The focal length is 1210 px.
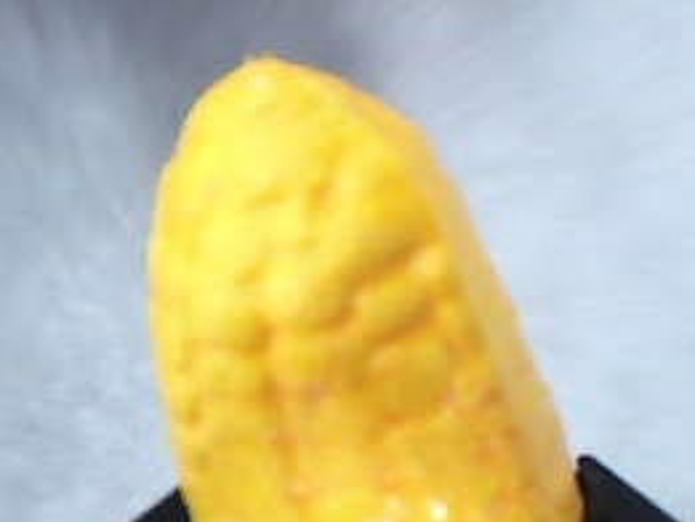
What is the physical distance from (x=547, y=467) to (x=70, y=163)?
11.8 centimetres

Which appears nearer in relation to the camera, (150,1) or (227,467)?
(227,467)

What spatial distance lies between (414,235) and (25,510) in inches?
5.52

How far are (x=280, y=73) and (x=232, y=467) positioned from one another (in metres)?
0.034

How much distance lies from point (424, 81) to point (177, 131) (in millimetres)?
43

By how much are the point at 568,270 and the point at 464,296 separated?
122mm

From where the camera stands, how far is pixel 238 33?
0.657 ft

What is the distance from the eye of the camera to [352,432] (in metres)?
0.100

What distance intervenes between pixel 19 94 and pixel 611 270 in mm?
108

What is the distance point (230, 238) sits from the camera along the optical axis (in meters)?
0.099

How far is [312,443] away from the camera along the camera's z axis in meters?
0.100

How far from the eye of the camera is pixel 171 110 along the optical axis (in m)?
0.202

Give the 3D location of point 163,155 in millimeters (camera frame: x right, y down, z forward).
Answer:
(-31, -18, 204)

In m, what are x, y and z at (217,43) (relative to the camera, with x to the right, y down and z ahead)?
(-0.021, -0.036, 0.200)

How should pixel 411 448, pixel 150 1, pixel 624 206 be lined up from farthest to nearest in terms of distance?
pixel 624 206
pixel 150 1
pixel 411 448

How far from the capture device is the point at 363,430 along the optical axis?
0.100m

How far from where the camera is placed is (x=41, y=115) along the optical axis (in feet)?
0.653

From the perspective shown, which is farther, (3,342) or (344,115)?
(3,342)

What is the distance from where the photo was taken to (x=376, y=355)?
0.324 feet

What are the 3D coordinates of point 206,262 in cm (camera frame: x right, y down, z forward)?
(-1.2, 0.0, 10.0)

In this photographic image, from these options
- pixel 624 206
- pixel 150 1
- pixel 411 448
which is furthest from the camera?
pixel 624 206

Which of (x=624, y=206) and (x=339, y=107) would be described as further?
(x=624, y=206)

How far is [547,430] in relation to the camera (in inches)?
4.35
